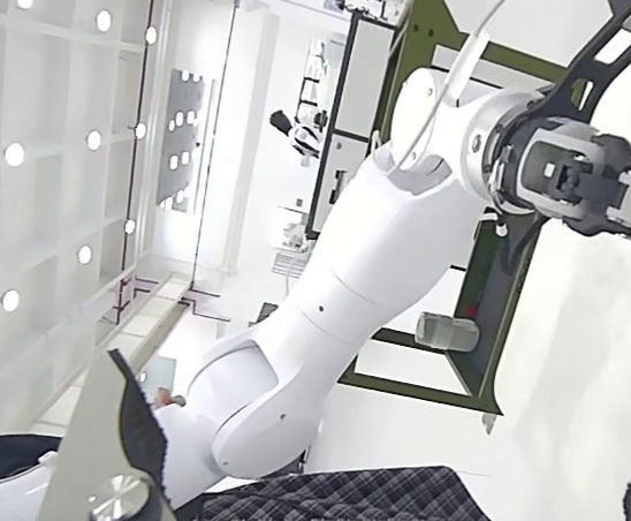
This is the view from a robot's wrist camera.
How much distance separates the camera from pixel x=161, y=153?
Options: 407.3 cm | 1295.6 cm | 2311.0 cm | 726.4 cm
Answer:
726.4 cm
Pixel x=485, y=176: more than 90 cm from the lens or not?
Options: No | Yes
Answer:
No
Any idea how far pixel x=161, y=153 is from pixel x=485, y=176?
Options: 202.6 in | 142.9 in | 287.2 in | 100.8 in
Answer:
287.2 in
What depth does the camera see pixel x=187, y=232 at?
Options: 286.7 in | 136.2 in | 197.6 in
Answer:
286.7 in
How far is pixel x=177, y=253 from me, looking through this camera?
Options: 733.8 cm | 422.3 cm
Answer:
733.8 cm
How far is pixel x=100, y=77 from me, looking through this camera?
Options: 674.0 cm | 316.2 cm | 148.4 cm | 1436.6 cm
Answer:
674.0 cm
